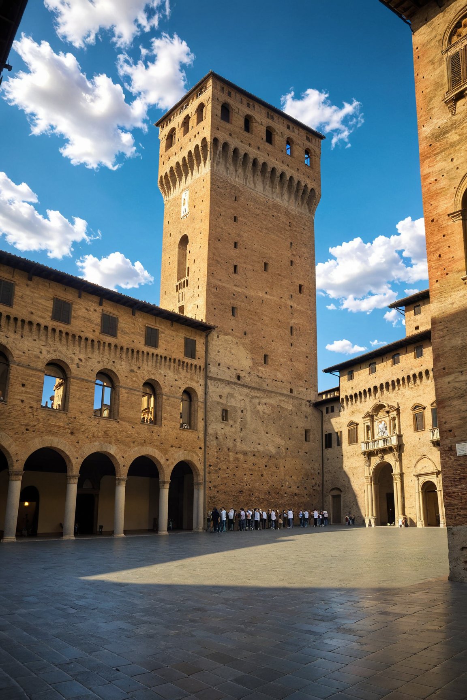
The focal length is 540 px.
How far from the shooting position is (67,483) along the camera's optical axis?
23.1 metres

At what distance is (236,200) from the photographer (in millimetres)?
36156

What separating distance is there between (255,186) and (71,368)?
66.8 ft

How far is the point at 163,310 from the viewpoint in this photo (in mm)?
28000

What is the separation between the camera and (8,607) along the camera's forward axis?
7.70 metres

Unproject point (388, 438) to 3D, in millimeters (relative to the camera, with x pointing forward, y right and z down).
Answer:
(31922, 9149, 5237)

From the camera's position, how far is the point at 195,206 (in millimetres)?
35969

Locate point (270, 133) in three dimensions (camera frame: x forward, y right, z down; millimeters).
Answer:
(39594, 2678, -15816)

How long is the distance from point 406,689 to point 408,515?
93.4 ft

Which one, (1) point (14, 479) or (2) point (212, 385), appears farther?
(2) point (212, 385)

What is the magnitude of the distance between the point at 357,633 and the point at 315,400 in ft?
105

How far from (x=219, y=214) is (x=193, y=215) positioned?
2076 millimetres

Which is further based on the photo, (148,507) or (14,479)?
(148,507)

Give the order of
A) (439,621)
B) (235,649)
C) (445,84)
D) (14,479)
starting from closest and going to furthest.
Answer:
1. (235,649)
2. (439,621)
3. (445,84)
4. (14,479)

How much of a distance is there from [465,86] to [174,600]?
12435 millimetres

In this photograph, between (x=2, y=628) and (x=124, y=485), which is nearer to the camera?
(x=2, y=628)

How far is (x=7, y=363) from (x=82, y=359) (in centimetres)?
348

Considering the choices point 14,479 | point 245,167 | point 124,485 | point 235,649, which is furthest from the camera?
point 245,167

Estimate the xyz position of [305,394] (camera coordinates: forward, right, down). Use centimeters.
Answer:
(3728, 497, 305)

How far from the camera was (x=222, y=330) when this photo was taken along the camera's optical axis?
32688 mm

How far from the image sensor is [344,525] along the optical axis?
33531mm

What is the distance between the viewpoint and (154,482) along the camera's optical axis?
105 feet

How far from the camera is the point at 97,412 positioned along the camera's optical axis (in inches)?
989
